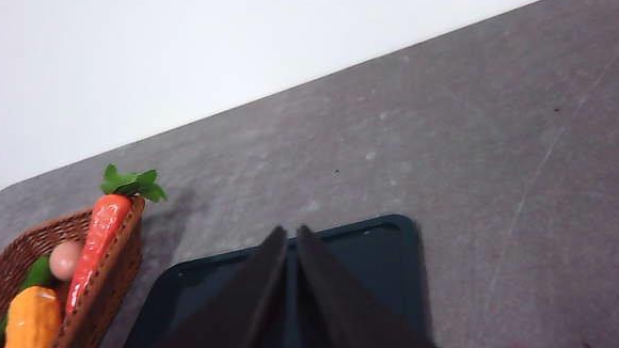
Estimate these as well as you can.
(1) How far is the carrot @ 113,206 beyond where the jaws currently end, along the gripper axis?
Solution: ~0.345 meters
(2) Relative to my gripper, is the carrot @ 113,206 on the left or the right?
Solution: left
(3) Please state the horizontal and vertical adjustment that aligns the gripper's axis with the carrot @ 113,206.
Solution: left 0.187 meters, down 0.196 meters
